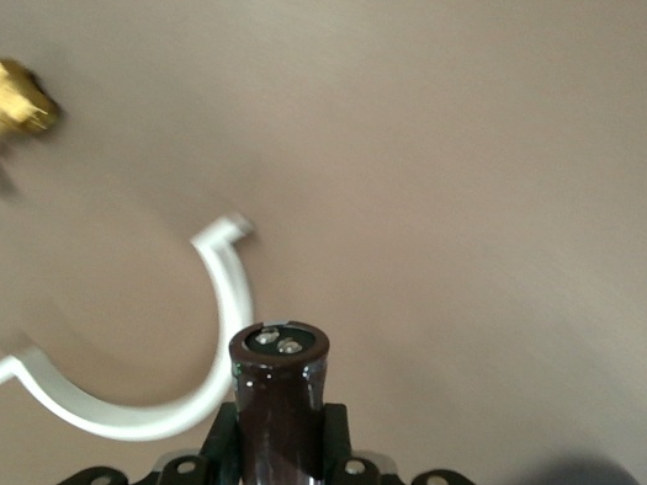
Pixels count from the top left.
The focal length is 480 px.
What's the as-the-crow-flies distance from the dark cylindrical capacitor at (x=279, y=441) to the white C-shaped clamp at (x=160, y=424)? No need to be exact. -> That's roughly 19 cm.
The white C-shaped clamp at (x=160, y=424) — depth? No need to be exact. -> Maybe 29 cm.
How far off is the dark cylindrical capacitor at (x=279, y=441) from whoever took this picture? No need to be exact. -> About 13 cm.
What depth does the camera see point (x=51, y=249) at? No need to be exact. -> 30 cm.
